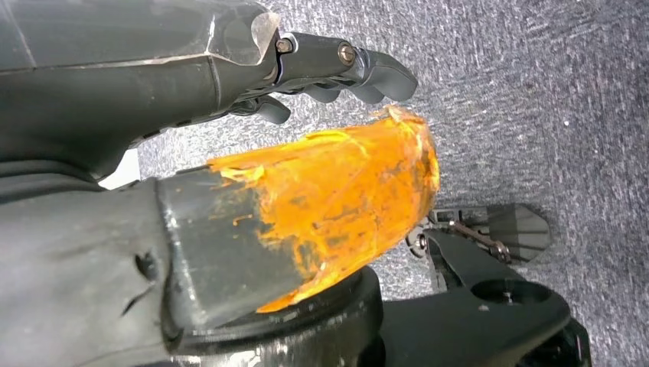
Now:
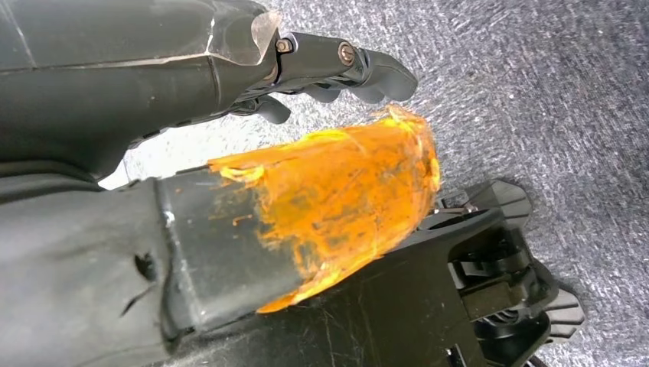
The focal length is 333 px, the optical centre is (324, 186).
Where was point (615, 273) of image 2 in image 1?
[613, 326]
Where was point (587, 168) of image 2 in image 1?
[622, 219]
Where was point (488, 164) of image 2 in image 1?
[518, 187]
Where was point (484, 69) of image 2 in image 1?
[546, 85]
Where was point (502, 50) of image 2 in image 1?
[573, 68]
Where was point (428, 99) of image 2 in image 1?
[473, 101]
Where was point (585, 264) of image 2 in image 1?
[586, 310]
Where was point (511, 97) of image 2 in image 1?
[566, 124]
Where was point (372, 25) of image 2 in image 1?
[434, 0]
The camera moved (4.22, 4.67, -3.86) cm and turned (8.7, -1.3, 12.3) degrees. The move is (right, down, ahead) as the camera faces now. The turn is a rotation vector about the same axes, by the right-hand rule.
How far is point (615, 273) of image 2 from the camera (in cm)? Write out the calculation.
Match in image 1: (613, 326)
Lens distortion: small
Corrected for the turn = (613, 326) rotated by (-8.7, 1.3, -12.3) degrees = (677, 319)
Parallax in x = 677 - 615 = 62 px
Pixels from centre = 677 - 324 = 353 px
Depth = (focal length * move right - pixels from centre * move ahead) / parallax = (333 * 4.22 - 353 * (-3.86)) / 62 = (1405.26 - (-1362.58)) / 62 = 2767.84 / 62 = 44.6 cm
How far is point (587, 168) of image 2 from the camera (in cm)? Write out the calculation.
Match in image 1: (622, 219)
Lens distortion: small
Corrected for the turn = (622, 219) rotated by (-8.7, 1.3, -12.3) degrees = (645, 204)
Parallax in x = 645 - 587 = 58 px
Pixels from centre = 645 - 324 = 321 px
Depth = (focal length * move right - pixels from centre * move ahead) / parallax = (333 * 4.22 - 321 * (-3.86)) / 58 = (1405.26 - (-1239.06)) / 58 = 2644.32 / 58 = 45.6 cm
